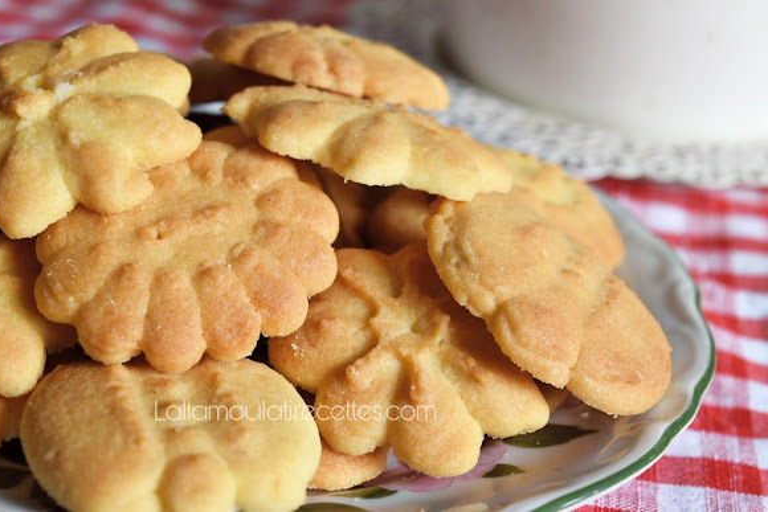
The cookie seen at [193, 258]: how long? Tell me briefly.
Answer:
Maybe 4.7 centimeters.
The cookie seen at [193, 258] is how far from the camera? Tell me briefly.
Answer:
About 21.5 centimeters.
